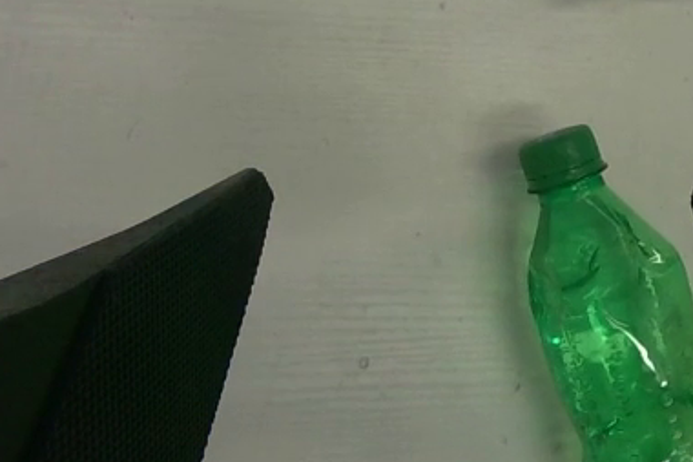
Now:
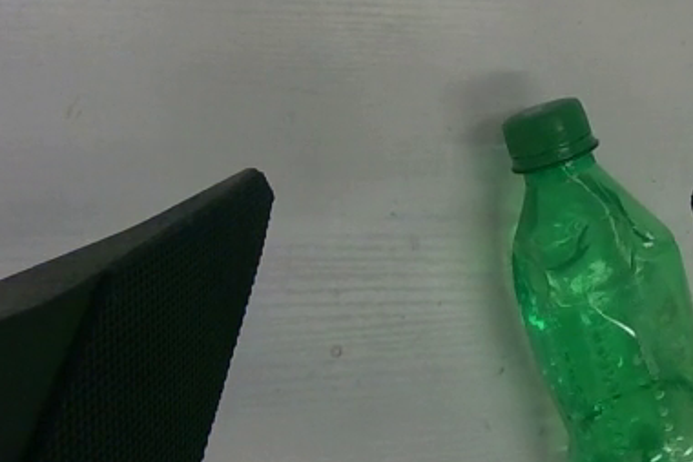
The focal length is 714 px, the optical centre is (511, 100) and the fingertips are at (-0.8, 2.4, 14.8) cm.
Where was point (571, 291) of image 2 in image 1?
[584, 307]
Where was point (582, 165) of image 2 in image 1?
[592, 185]
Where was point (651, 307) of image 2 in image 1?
[659, 320]
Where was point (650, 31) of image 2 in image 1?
[654, 67]
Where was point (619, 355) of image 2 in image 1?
[630, 368]
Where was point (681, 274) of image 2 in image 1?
[686, 288]
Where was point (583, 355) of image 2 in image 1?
[596, 370]
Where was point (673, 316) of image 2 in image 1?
[679, 327]
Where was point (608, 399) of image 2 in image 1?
[621, 414]
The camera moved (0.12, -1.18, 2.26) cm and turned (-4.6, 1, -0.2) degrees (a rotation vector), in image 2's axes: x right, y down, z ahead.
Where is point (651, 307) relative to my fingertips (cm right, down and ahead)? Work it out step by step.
Match in image 1: (659, 320)
Lens distortion: small
Corrected for the turn = (659, 320) rotated by (4.6, -1, 0.2) degrees = (642, 258)
Shift in y = 258 − 307 = -49 px
Pixels from centre = 258 − 100 = 158 px
Depth = (focal length × move down − pixels from centre × move ahead) ÷ shift = (714 × (-1.18) − 158 × 2.26) ÷ (-49) = (-842.52 − 357.08) ÷ (-49) = -1199.6 ÷ (-49) = 24.5 cm
Right of the camera = (x − centre x) × depth ÷ focal length = (651 − 511) × 24.5 ÷ 714 = 4.8 cm
Down from the camera = (y − centre y) × depth ÷ focal length = (307 − 100) × 24.5 ÷ 714 = 7.1 cm
From the fingertips = (right, down, depth) − fingertips = (4.8, 7.1, 24.5) − (-0.8, 2.4, 14.8) = (5.6, 4.7, 9.7) cm
Is that point where the fingertips would close? no
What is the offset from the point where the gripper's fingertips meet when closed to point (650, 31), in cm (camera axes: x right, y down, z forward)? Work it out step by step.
Match in image 1: (654, 67)
Lens distortion: small
Corrected for the turn = (654, 67) rotated by (4.6, -1, 0.2) degrees = (642, 10)
Shift in y = 10 − 31 = -21 px
Pixels from centre = 10 − 100 = -90 px
Depth = (focal length × move down − pixels from centre × move ahead) ÷ shift = (714 × (-1.18) − (-90) × 2.26) ÷ (-21) = (-842.52 − (-203.4)) ÷ (-21) = -639.12 ÷ (-21) = 30.4 cm
Right of the camera = (x − centre x) × depth ÷ focal length = (650 − 511) × 30.4 ÷ 714 = 5.9 cm
Down from the camera = (y − centre y) × depth ÷ focal length = (31 − 100) × 30.4 ÷ 714 = -2.9 cm
From the fingertips = (right, down, depth) − fingertips = (5.9, -2.9, 30.4) − (-0.8, 2.4, 14.8) = (6.7, -5.3, 15.6) cm
Is that point where the fingertips would close? no
